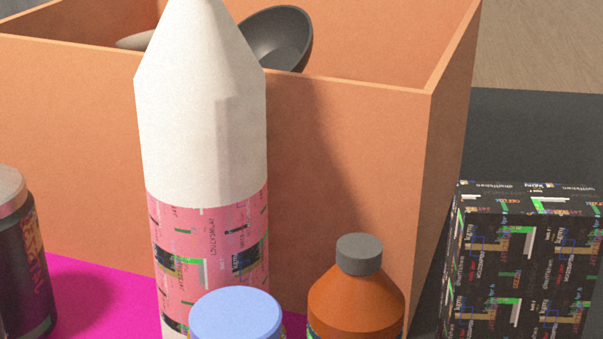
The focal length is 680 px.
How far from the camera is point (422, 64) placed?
76.8cm

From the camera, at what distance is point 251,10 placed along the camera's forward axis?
2.658 feet

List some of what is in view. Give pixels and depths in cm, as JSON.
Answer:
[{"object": "bottle", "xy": [356, 295], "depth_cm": 43.6}]

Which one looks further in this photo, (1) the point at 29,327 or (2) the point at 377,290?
(1) the point at 29,327

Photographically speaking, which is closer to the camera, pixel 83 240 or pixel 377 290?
pixel 377 290

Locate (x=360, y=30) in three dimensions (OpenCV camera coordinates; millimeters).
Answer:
(67, -158, 775)

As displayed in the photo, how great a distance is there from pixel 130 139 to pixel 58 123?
73 millimetres

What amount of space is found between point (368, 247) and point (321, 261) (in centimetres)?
13.3

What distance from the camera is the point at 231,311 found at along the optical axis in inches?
17.87

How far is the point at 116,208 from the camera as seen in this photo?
62.1 cm

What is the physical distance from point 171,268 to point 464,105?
1.259ft

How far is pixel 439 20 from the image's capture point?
739mm

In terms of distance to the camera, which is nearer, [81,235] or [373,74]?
[81,235]

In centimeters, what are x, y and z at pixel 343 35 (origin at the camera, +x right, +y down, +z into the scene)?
(4.8, -15.3, 78.5)

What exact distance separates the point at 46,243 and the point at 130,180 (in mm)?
143

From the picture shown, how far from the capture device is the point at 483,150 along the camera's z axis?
89.1 cm

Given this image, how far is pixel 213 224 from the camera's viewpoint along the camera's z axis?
0.467 metres

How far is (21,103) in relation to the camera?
60.4cm
